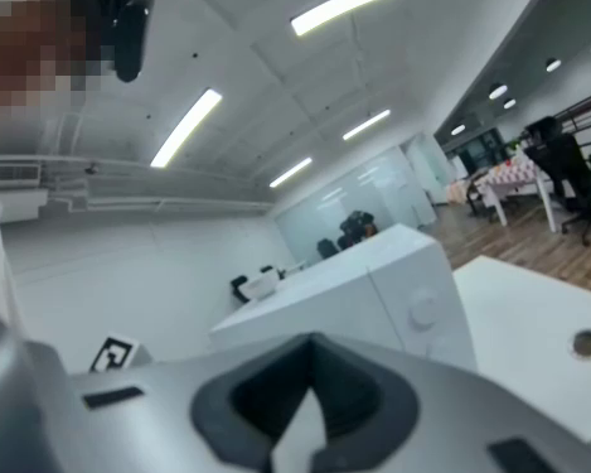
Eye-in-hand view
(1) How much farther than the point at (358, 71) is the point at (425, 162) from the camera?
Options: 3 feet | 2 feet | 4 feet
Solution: 4 feet
